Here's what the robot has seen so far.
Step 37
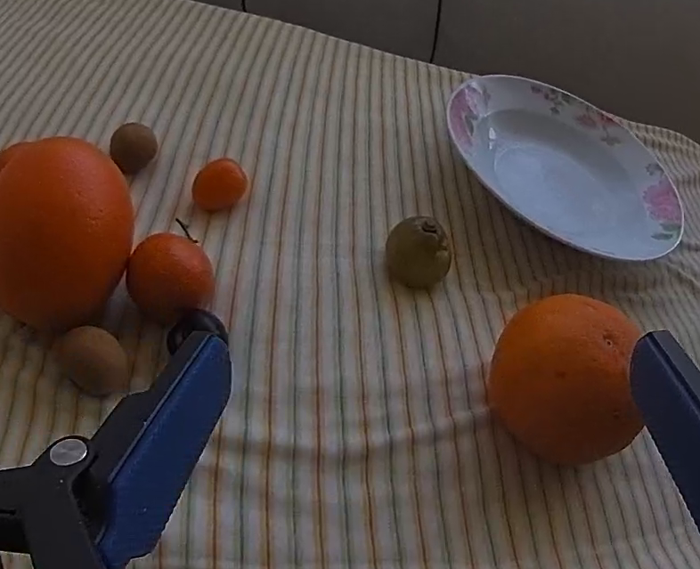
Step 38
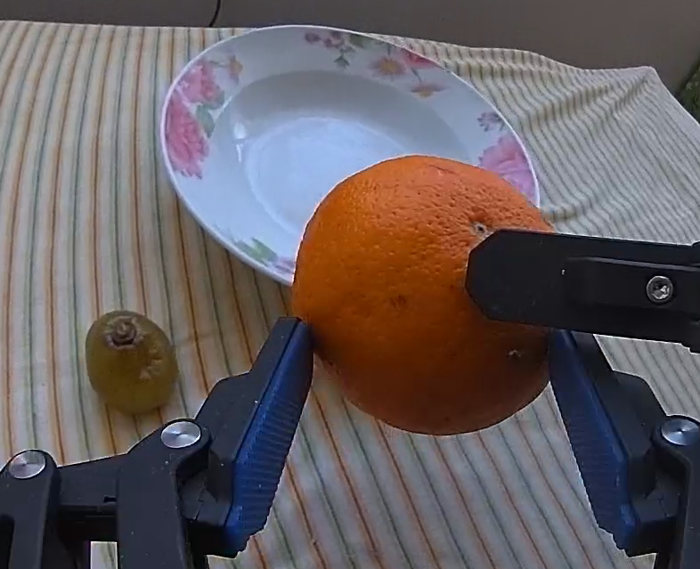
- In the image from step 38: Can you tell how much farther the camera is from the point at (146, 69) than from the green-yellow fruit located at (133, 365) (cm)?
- approximately 10.9cm
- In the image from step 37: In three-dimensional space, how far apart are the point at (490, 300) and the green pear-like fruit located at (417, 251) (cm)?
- approximately 5.0cm
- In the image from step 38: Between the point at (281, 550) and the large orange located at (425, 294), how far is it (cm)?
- approximately 10.5cm
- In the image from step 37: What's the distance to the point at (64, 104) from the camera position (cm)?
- approximately 28.2cm
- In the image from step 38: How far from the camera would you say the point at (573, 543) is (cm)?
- approximately 18.1cm
